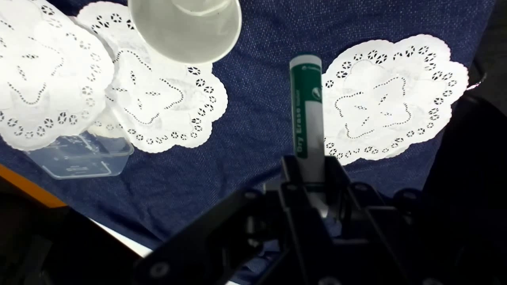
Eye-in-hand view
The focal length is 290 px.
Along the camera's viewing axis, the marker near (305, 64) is 170 mm out.
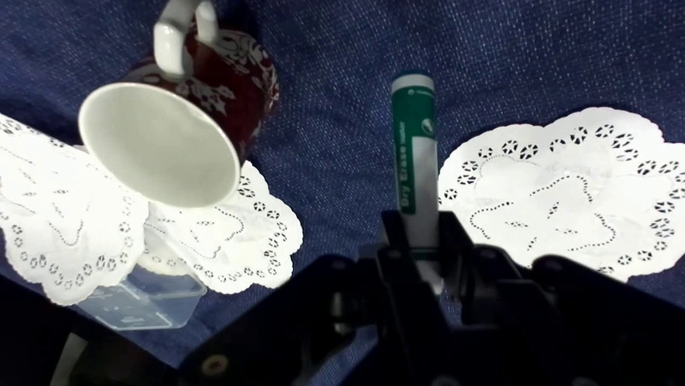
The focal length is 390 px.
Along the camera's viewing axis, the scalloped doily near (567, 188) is 329 mm out.
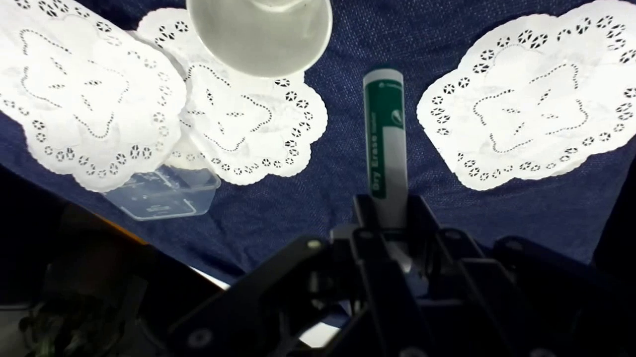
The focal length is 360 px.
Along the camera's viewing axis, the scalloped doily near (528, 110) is 403 mm out.
